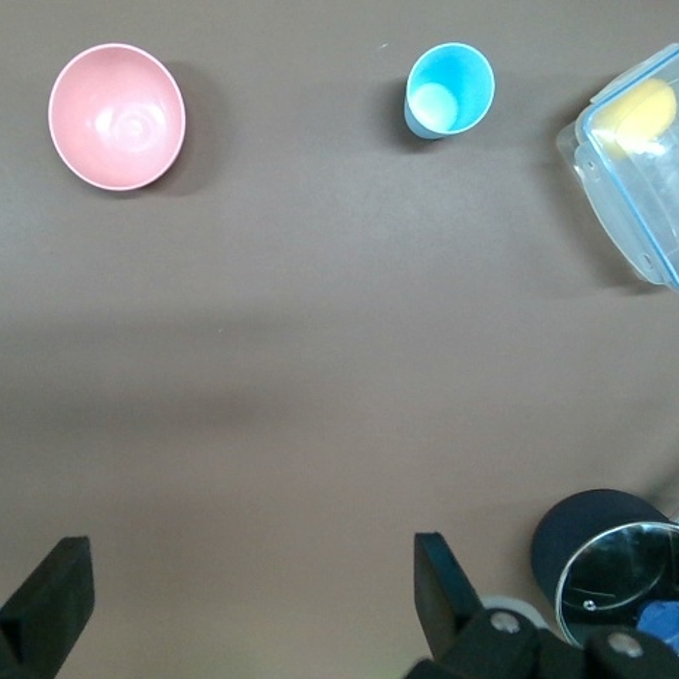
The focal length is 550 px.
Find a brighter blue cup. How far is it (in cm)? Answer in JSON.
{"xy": [450, 91], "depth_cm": 54.3}
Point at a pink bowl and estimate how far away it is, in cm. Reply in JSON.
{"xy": [116, 106], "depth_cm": 55.8}
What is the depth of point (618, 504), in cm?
58.6
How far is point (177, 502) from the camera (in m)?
0.649
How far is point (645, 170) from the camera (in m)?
0.496
